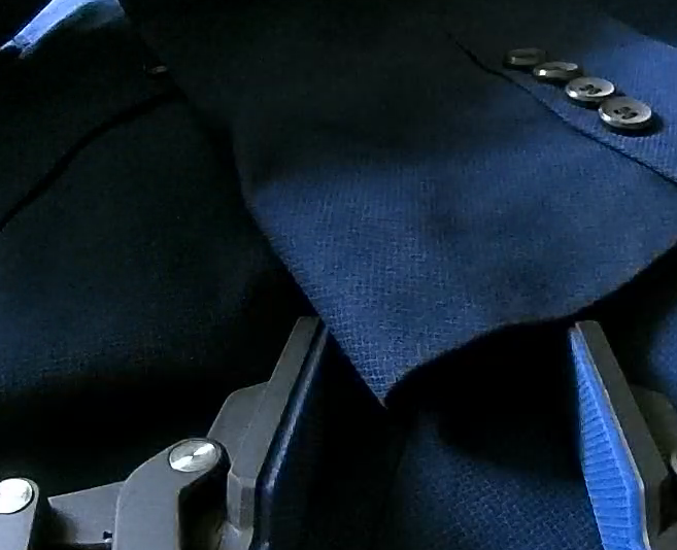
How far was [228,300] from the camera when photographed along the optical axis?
0.118 metres

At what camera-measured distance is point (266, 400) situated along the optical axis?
0.091 m

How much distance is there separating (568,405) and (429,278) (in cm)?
3.2

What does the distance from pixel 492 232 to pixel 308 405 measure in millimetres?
48

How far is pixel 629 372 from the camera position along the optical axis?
0.101 meters

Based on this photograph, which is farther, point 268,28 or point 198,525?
point 268,28

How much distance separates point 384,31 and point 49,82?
0.321 feet

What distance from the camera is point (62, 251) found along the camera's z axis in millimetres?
125

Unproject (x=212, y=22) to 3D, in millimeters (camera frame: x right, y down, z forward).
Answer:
(-38, -70, 168)

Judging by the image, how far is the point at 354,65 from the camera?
153 mm

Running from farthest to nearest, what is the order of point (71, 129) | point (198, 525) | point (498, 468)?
1. point (71, 129)
2. point (498, 468)
3. point (198, 525)

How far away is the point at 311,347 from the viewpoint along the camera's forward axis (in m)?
0.104

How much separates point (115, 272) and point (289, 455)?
0.192ft

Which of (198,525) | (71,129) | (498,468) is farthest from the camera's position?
(71,129)

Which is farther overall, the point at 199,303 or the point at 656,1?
the point at 656,1

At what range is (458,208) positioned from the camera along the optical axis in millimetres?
120

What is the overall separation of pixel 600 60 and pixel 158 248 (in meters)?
0.117

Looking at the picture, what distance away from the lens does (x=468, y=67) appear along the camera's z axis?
5.93 inches

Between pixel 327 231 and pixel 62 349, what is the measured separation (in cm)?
5.5

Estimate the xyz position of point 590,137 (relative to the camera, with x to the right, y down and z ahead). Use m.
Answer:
(0.055, -0.029, 0.128)

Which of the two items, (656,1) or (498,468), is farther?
(656,1)

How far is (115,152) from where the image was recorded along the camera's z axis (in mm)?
144

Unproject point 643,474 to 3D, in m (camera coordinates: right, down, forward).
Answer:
(0.036, 0.026, 0.068)
